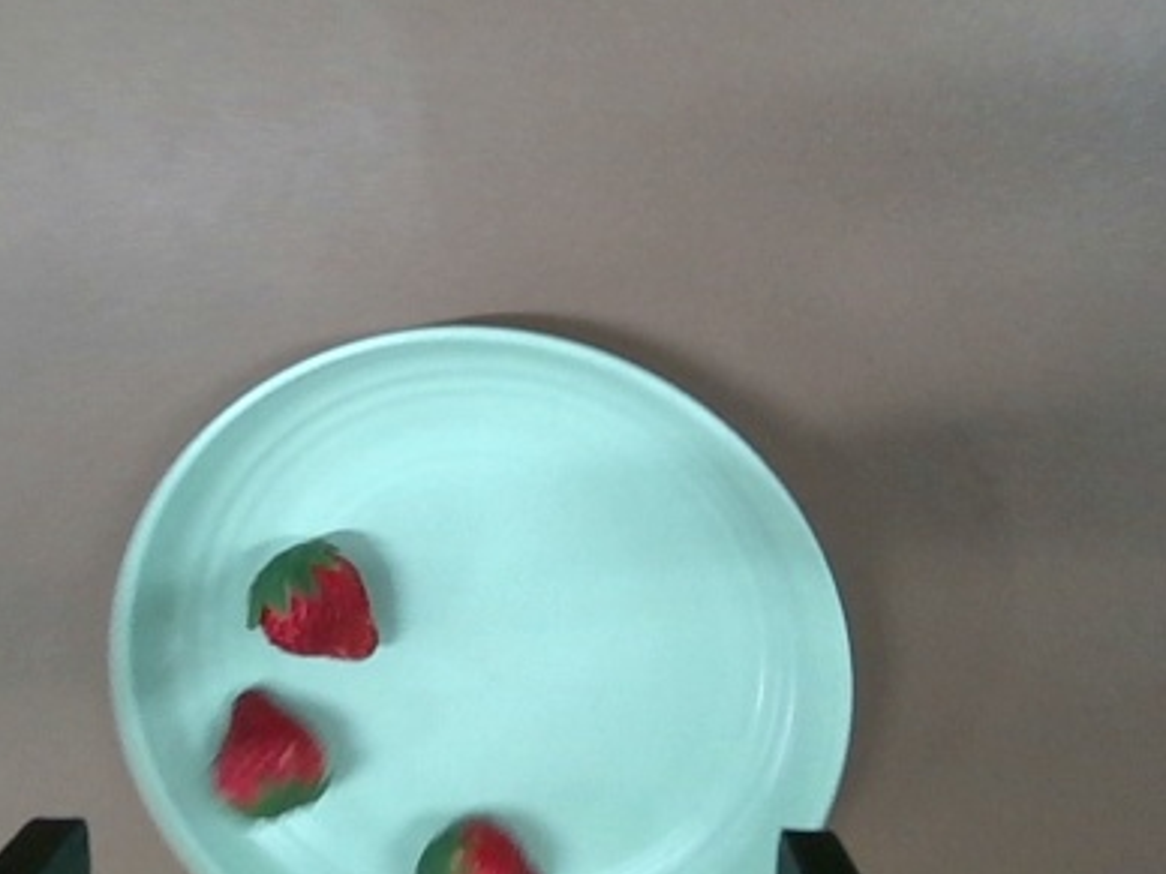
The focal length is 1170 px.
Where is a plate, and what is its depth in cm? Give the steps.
Location: (740, 623)
Opposite edges: (109, 672), (851, 672)
Size in pixels = 851 - 109 = 742 px
Real size: about 19.9 cm
Depth = focal length * real size / size in pixels = 1170 * 19.9 / 742 = 31.4 cm
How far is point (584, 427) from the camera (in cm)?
31.0
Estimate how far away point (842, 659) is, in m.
0.296
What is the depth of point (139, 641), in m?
0.324
